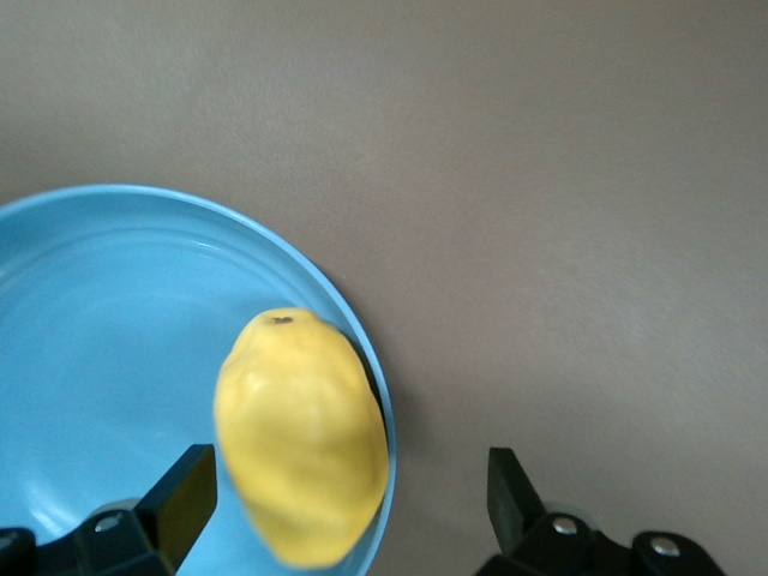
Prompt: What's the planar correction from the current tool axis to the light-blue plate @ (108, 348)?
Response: Left by 10.3 centimetres, up by 3.3 centimetres

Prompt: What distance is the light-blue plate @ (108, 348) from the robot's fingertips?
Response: 11.2 centimetres

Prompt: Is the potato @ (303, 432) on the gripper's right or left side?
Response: Left

